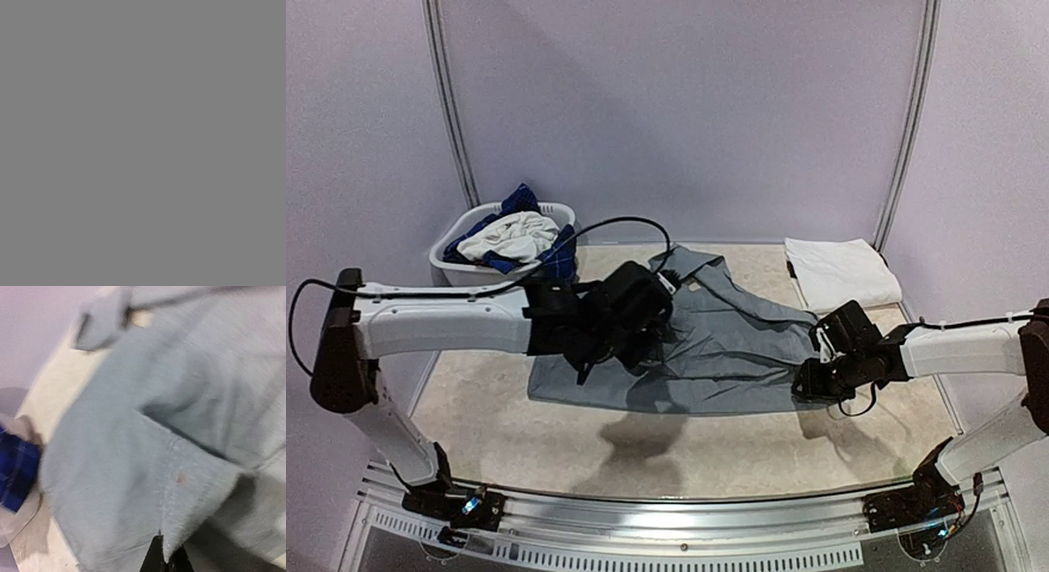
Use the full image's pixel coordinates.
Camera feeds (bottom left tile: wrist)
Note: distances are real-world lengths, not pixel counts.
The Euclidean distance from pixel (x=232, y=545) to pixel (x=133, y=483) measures 138 millimeters.
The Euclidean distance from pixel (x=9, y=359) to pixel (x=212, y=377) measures 453 millimeters.
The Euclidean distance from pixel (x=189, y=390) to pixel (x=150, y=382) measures 57 millimeters.
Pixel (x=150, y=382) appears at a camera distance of 294 millimeters.
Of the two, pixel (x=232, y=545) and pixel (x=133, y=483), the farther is pixel (x=133, y=483).
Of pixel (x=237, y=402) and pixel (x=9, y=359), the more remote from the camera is pixel (x=9, y=359).
